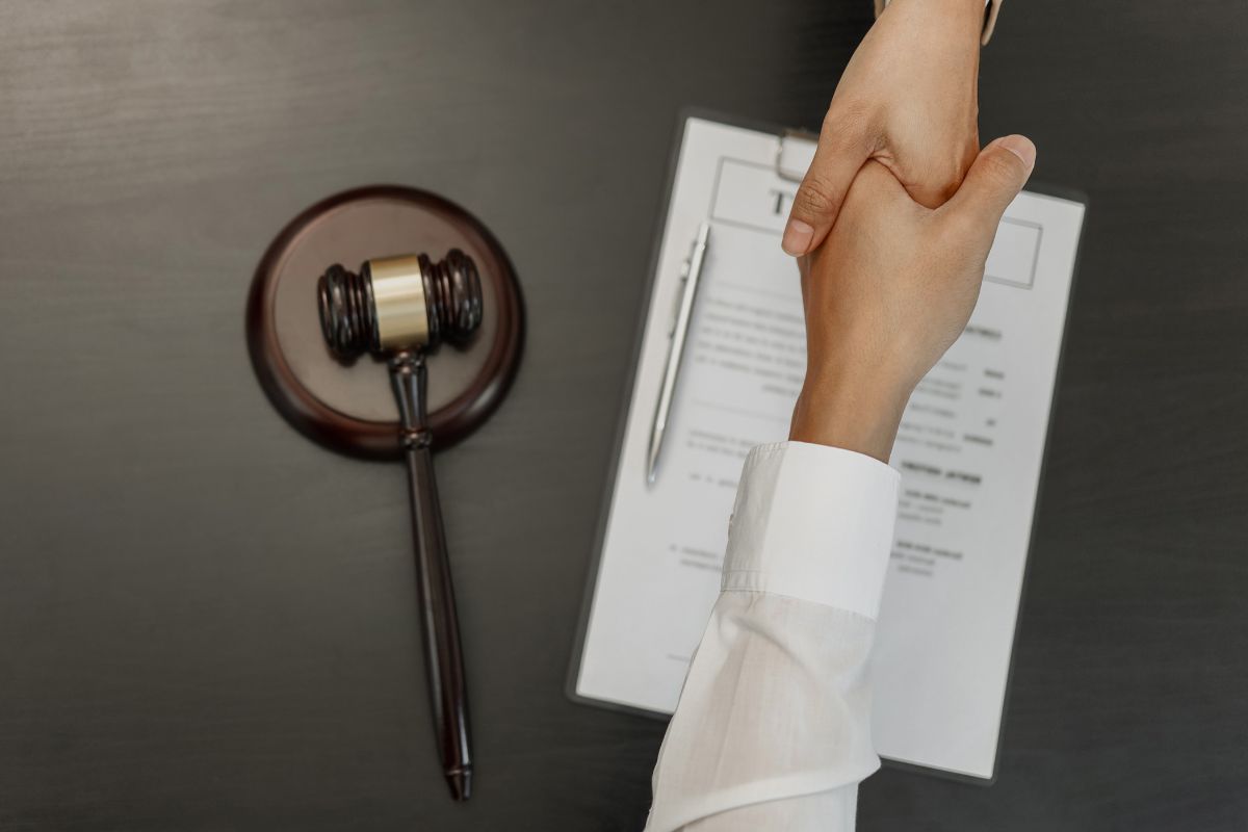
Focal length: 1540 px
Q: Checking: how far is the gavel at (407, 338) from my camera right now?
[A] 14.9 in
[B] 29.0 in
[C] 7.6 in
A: B
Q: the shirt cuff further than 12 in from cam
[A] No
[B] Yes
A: B
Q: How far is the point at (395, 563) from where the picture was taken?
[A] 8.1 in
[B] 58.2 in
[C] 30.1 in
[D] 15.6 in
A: C
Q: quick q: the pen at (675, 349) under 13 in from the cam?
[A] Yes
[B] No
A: B
